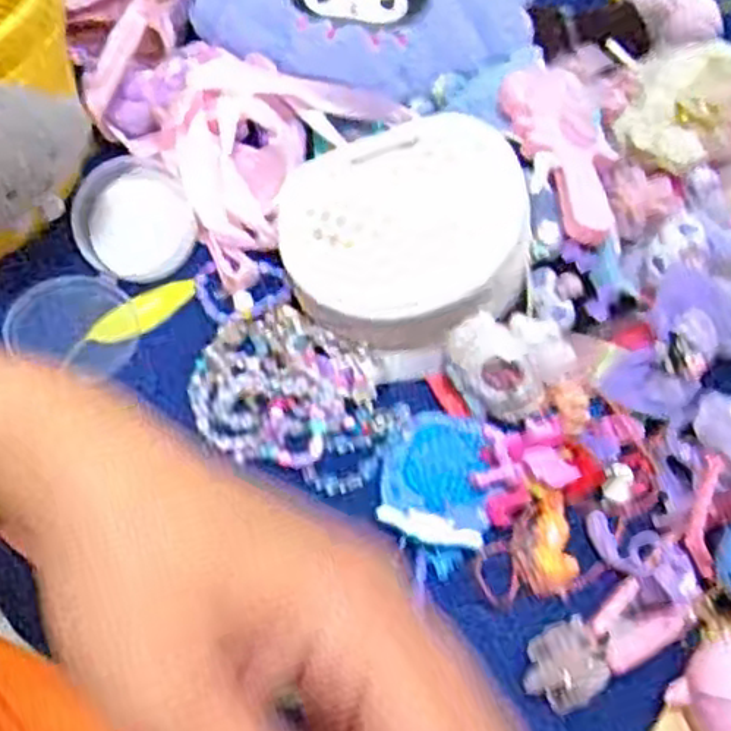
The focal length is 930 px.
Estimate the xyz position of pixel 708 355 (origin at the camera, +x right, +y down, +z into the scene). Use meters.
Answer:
(0.201, -0.006, 0.551)

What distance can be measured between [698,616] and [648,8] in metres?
0.48

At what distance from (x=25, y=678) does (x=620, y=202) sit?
45.6cm

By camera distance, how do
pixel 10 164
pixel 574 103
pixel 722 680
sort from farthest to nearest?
pixel 574 103, pixel 10 164, pixel 722 680

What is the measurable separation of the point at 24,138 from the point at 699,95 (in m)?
0.42

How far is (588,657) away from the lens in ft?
1.58

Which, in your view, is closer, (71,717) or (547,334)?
(71,717)

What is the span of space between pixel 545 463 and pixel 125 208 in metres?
0.33

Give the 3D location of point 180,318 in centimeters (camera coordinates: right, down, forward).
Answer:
(-12.3, -3.1, 61.5)

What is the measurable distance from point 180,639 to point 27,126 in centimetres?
40.8

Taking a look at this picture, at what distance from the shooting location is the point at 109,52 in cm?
64.7

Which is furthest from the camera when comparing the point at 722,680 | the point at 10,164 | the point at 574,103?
the point at 574,103

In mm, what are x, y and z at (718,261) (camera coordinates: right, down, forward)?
(211, -62, 561)

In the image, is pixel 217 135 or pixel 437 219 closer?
pixel 437 219

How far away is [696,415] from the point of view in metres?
0.54

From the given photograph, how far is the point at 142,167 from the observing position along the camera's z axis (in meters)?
0.62

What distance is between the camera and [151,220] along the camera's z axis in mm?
627

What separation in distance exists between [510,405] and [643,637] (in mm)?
150

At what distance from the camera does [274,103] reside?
627 millimetres

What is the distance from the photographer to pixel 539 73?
634mm

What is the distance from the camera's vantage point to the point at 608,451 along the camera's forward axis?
56.0 cm

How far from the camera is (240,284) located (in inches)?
23.63

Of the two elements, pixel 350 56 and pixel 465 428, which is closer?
pixel 465 428
